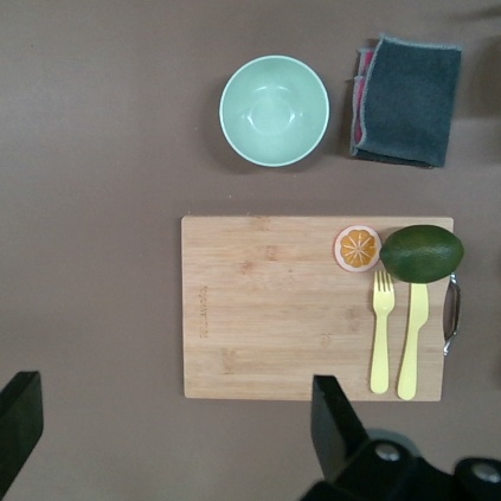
- For a two-finger grasp, how wide is the green bowl (m)?
- 0.120 m
- Compute the depth of the green bowl in camera coordinates. Answer in m.
- 0.538 m
- How far is the cutting board near (275, 316) from where the picture was taken (m)?
- 0.574 m
